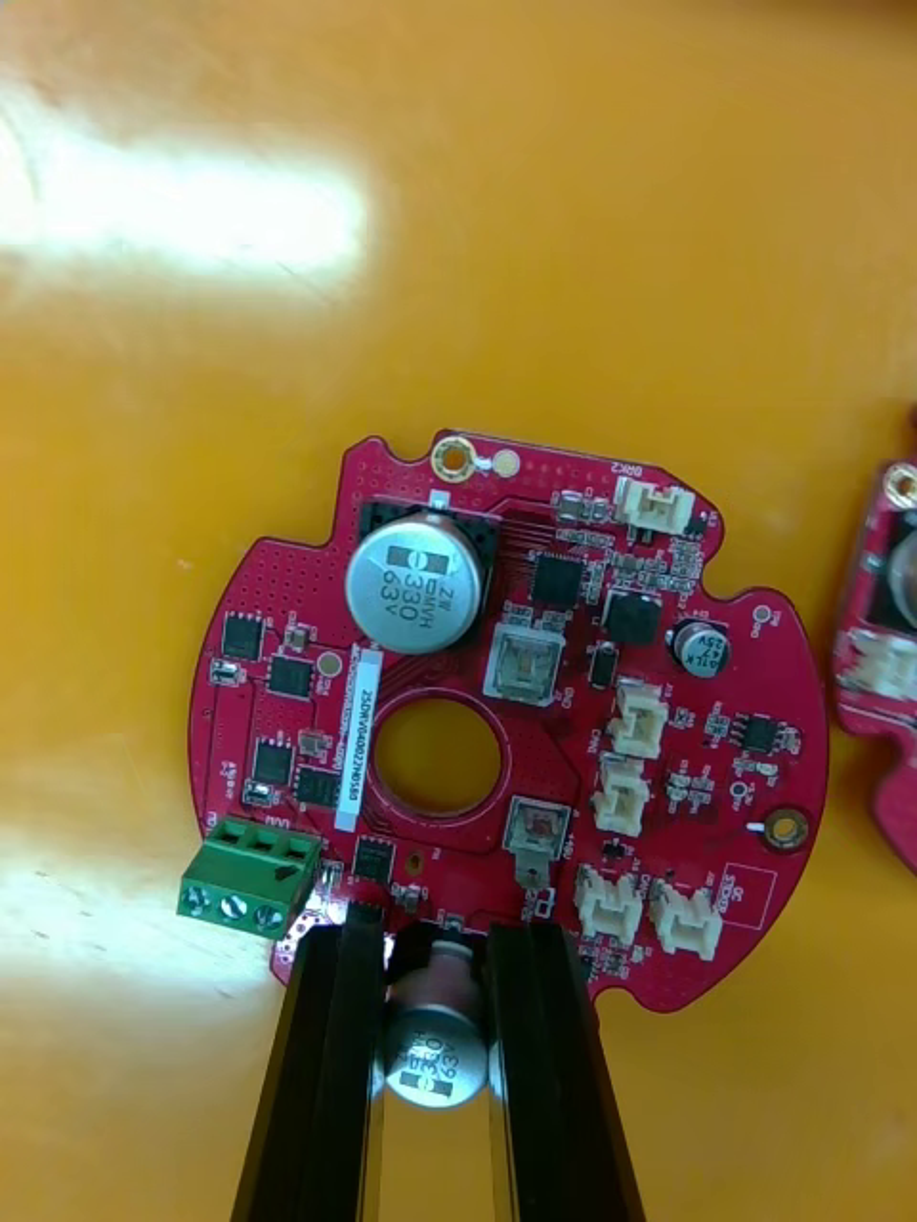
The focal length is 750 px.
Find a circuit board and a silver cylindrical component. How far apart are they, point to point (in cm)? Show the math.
Circuit board: pixel (660, 774), depth: about 11.0 cm
Silver cylindrical component: pixel (419, 583), depth: about 9.1 cm
Offset across the image: about 4.4 cm
Depth offset = 11.0 - 9.1 = 1.9 cm
Straight-line distance = sqrt(offset across the image^2 + depth offset^2) = sqrt(4.4^2 + 1.9^2) = 4.8 cm
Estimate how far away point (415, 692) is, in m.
0.108
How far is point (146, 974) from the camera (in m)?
0.119
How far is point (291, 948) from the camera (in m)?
0.117
